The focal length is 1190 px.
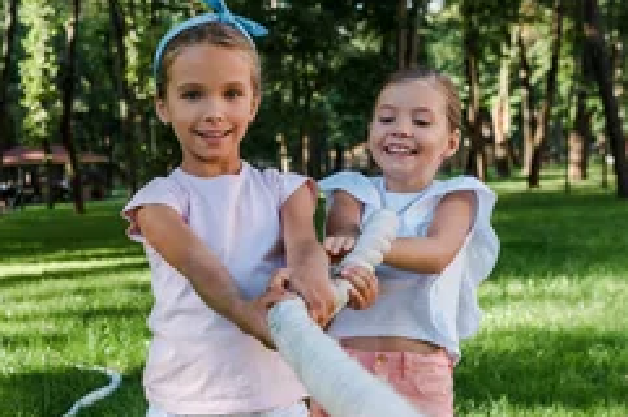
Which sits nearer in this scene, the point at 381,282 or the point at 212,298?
the point at 212,298

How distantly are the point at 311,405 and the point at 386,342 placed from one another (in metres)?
0.28

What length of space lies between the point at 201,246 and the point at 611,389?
3.47 meters

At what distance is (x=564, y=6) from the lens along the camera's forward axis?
31802 mm

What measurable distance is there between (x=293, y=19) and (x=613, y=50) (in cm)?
1982

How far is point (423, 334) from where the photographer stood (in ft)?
10.8

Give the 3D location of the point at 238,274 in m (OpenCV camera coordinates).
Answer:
(-0.19, 0.17, 2.97)

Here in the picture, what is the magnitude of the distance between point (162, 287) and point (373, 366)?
0.65m

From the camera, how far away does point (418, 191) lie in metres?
3.45

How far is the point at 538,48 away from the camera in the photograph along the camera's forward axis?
165ft

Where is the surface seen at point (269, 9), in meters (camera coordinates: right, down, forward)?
(-0.75, -3.23, 19.87)

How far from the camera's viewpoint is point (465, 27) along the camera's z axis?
3168 centimetres

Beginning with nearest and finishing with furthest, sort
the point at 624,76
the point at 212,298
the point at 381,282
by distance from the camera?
the point at 212,298
the point at 381,282
the point at 624,76

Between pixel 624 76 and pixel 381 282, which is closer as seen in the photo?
pixel 381 282

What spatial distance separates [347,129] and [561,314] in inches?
1382

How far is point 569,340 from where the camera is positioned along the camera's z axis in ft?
23.7

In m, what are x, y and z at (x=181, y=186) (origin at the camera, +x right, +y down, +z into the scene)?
(-0.34, -0.06, 3.00)

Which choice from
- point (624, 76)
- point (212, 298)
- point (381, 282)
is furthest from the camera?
point (624, 76)

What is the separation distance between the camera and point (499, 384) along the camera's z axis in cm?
592

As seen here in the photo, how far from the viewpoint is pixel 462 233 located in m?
3.22

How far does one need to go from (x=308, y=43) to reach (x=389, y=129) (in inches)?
647

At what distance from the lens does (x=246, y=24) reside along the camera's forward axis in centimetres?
314

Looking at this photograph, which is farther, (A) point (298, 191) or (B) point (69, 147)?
(B) point (69, 147)
